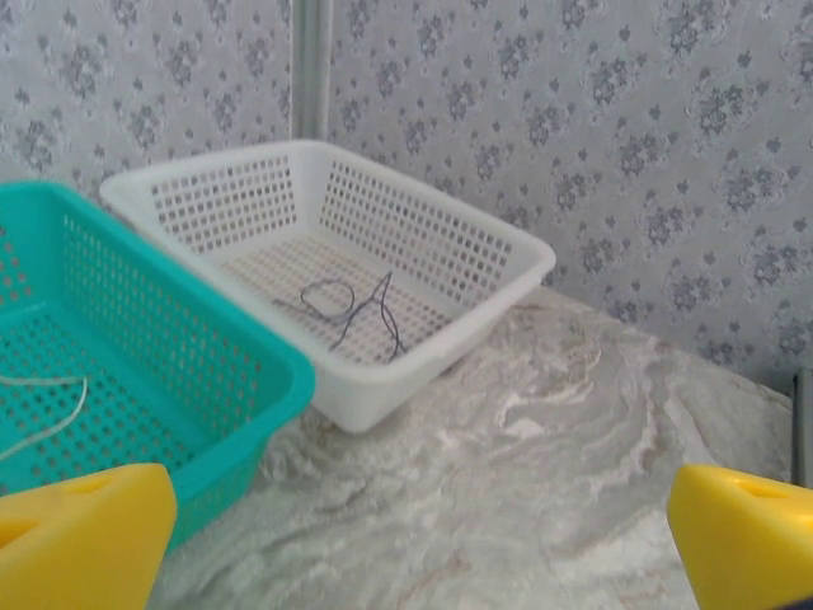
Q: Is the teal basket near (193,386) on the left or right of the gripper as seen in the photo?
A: Should be left.
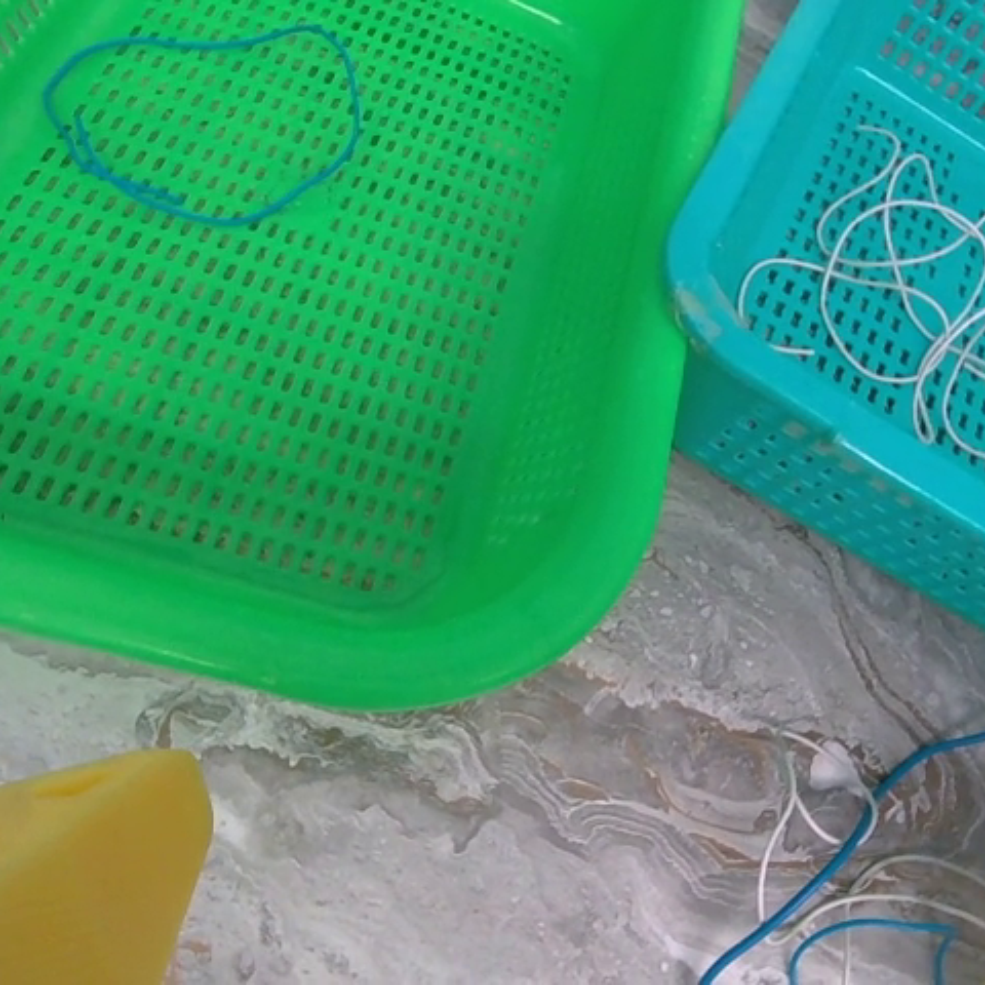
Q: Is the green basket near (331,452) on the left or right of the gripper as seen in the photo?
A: Should be left.
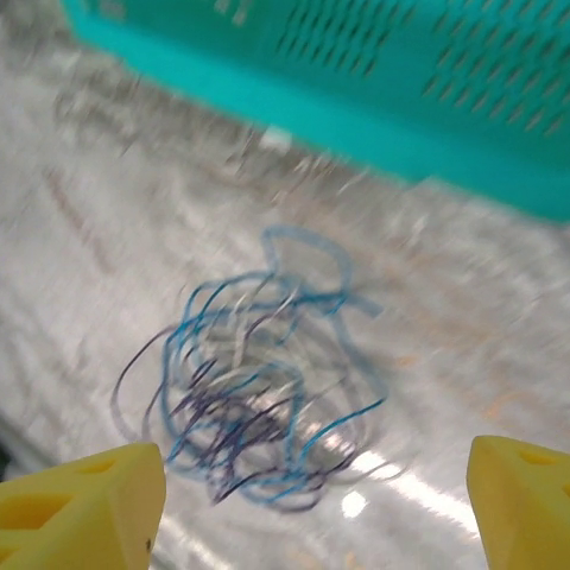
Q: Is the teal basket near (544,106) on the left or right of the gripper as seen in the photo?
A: Should be right.
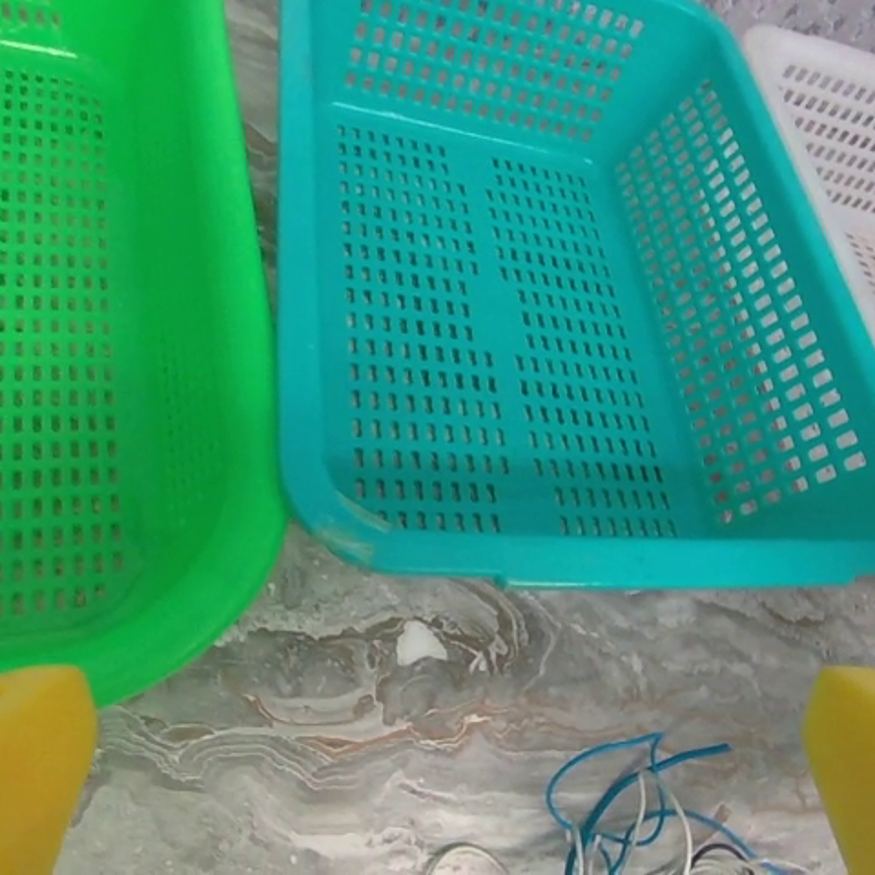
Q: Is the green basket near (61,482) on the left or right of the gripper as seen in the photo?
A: Should be left.
